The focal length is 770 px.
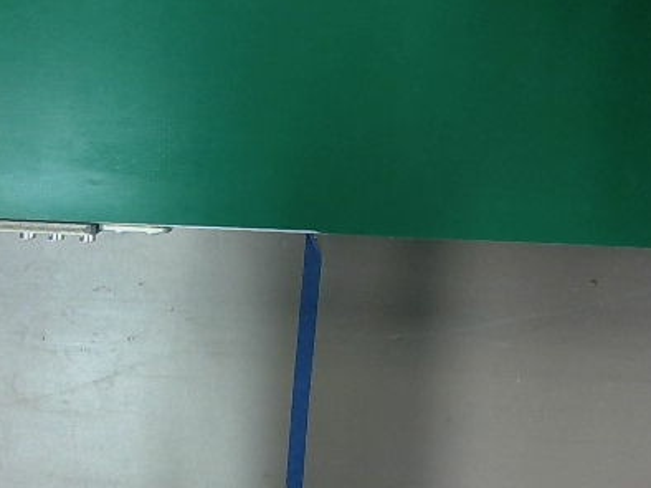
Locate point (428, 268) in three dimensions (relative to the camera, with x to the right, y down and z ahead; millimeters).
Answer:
(58, 14, 442)

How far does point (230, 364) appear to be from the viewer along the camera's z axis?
44.0 centimetres

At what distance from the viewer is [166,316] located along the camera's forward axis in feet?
1.417

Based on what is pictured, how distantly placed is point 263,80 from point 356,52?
0.044 metres

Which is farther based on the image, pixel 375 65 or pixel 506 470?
pixel 506 470

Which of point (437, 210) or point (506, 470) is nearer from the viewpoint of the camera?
point (437, 210)

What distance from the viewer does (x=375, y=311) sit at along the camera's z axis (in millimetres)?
443

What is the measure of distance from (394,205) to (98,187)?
0.454 feet

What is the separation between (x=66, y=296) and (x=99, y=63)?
0.482 ft

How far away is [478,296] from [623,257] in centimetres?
8.5

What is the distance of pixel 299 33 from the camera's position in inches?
13.71

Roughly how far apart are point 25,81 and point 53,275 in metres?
0.125

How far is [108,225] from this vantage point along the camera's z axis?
0.352 metres

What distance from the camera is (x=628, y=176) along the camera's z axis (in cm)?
37.4

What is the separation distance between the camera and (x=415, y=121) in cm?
36.0

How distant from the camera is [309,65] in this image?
0.351 m

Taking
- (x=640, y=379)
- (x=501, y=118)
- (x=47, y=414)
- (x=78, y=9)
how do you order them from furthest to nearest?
1. (x=640, y=379)
2. (x=47, y=414)
3. (x=501, y=118)
4. (x=78, y=9)

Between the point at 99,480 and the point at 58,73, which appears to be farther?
the point at 99,480

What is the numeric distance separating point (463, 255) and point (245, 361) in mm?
138

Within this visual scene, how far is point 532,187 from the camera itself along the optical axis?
1.213ft

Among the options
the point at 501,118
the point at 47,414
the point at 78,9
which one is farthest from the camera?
the point at 47,414

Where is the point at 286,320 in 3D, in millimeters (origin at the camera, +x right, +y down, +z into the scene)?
(-22, 44, 439)

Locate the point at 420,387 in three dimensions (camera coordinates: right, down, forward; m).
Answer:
(0.055, 0.084, 0.453)
